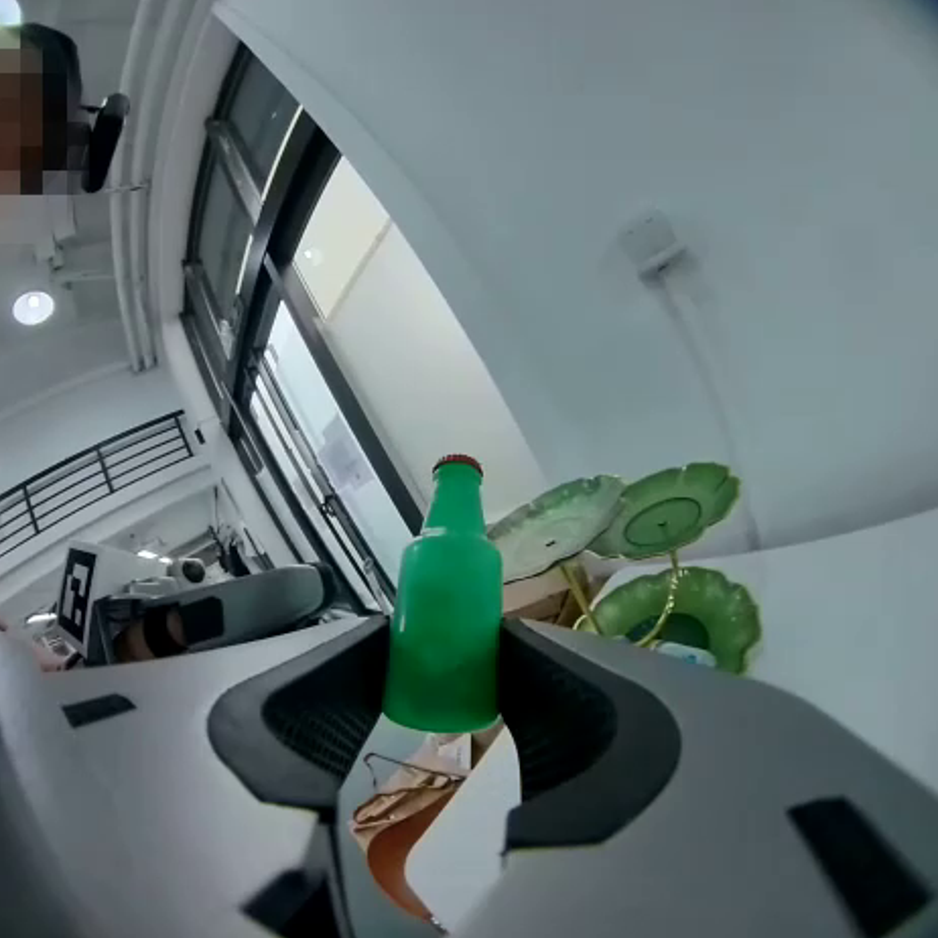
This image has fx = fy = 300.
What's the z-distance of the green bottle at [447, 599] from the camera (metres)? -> Its depth is about 0.089 metres.
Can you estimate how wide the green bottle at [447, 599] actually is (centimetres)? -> 3.3 centimetres wide.
